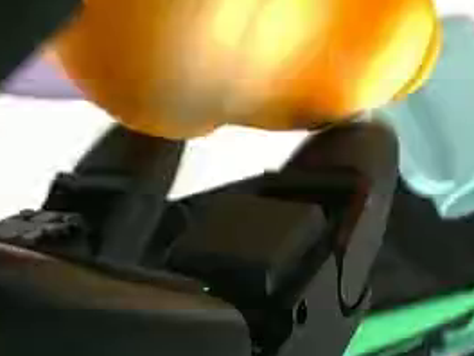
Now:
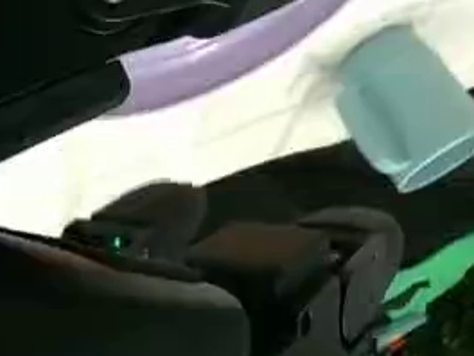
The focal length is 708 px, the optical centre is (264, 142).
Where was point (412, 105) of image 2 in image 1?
[463, 115]
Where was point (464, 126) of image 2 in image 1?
out of view
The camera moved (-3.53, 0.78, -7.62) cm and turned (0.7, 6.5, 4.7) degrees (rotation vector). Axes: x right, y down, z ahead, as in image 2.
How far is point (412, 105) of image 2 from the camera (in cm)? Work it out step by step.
Same point in image 1: (463, 115)
Lens distortion: small
With the camera's turn undone = (463, 115) rotated by (-0.7, -6.5, -4.7) degrees = (376, 112)
Shift in x = 376 - 412 = -36 px
Pixels from centre = 376 - 264 = 112 px
Depth = (focal length * move right - pixels from centre * move ahead) / shift = (708 * (-3.53) - 112 * (-7.62)) / (-36) = (-2499.24 - (-853.44)) / (-36) = -1645.8 / (-36) = 45.7 cm
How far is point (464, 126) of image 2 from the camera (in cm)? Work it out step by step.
Same point in image 1: out of view, so can't triangulate
Estimated depth: about 45.8 cm
